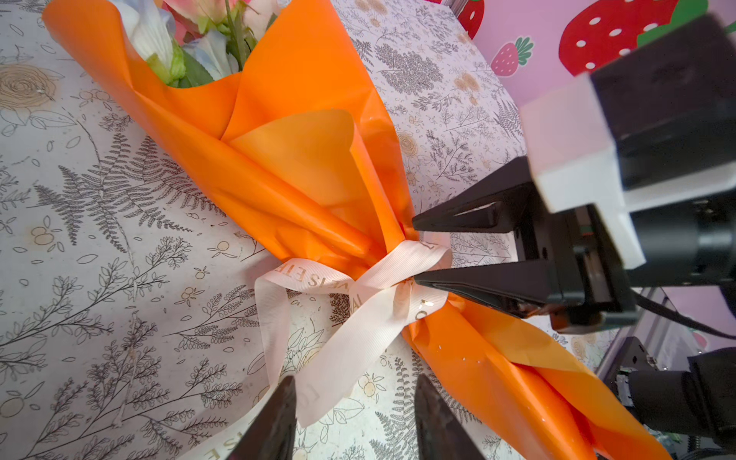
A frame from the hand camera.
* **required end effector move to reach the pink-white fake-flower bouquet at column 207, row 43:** left by 0.11 metres, then up by 0.13 metres, then forward by 0.18 metres
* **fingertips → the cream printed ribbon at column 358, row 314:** 0.06 metres
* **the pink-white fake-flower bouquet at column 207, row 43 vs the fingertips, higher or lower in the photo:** higher
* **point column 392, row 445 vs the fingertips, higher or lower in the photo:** lower
